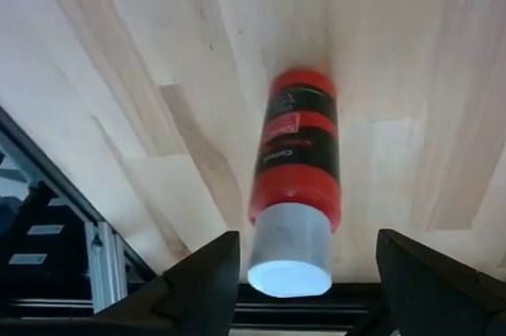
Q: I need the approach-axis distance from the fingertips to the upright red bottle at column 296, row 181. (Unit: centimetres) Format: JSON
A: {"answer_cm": 1.9}
